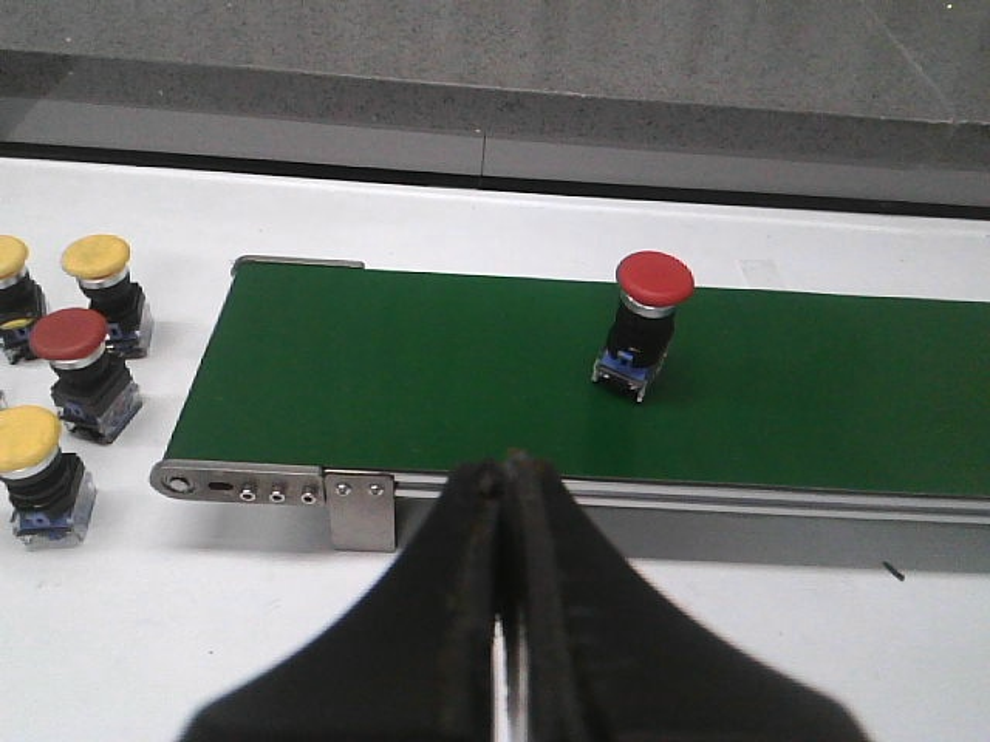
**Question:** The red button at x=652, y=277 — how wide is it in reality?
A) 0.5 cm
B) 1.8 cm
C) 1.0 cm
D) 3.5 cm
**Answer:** D) 3.5 cm

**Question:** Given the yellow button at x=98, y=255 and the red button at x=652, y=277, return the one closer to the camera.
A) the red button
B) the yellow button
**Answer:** A) the red button

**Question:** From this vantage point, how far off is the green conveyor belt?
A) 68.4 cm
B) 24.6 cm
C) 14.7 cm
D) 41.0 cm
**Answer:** D) 41.0 cm

